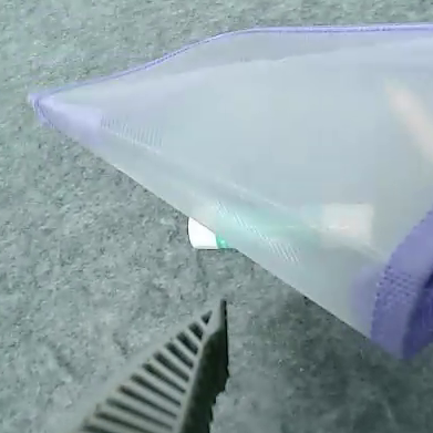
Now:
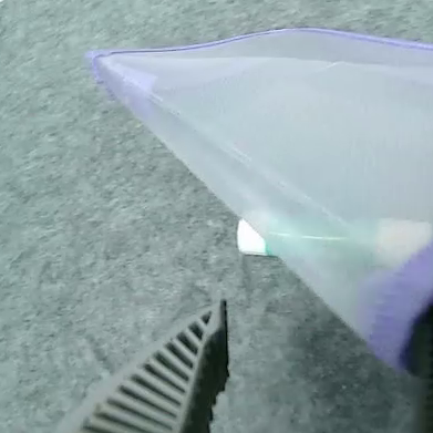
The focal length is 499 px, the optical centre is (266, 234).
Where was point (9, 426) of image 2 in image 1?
out of view
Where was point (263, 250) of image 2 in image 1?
[214, 244]
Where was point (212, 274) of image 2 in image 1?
[167, 271]
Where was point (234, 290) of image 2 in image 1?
[190, 285]
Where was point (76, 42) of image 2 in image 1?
[15, 49]
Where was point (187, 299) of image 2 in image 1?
[145, 298]
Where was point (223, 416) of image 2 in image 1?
hidden
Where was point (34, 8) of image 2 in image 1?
out of view
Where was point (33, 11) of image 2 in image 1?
out of view
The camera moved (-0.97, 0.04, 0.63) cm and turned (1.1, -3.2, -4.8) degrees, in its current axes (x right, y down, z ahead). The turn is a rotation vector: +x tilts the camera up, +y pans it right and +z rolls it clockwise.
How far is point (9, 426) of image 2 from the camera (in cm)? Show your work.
Same point in image 1: out of view, so can't triangulate
Estimated depth: about 22.0 cm
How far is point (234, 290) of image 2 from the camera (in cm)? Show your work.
Same point in image 1: (190, 285)
Lens distortion: small
With the camera's turn undone = (190, 285) rotated by (-1.1, 3.2, 4.8) degrees = (214, 289)
Disparity in x = 214 - 234 = -20 px
Pixels from centre = 214 - 266 = -52 px
Depth = (focal length * move right - pixels from centre * move ahead) / disparity = (499 * (-0.97) - (-52) * 0.63) / (-20) = (-484.03 - (-32.76)) / (-20) = -451.27 / (-20) = 22.6 cm
